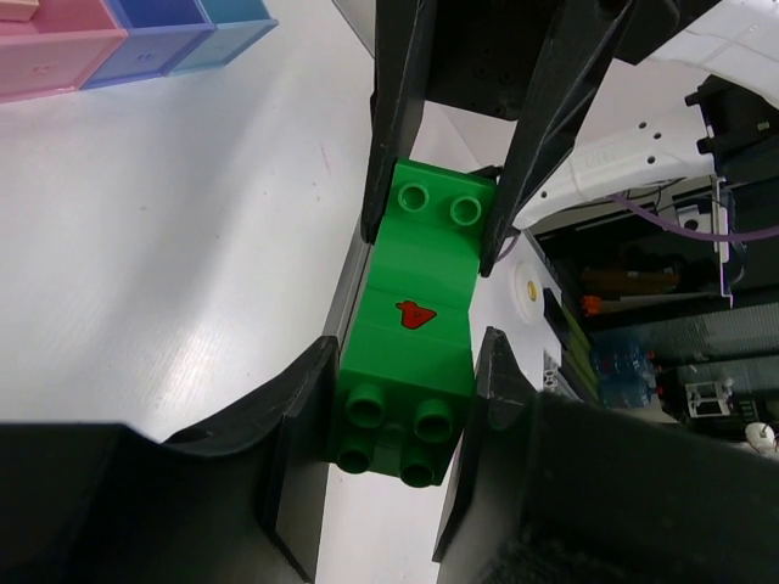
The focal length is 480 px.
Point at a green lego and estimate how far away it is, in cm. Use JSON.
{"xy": [407, 383], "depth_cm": 10.9}
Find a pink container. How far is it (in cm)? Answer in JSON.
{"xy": [50, 54], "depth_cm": 26.3}
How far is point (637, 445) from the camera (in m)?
0.037
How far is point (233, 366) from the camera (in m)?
0.382
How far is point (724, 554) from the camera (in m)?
0.034
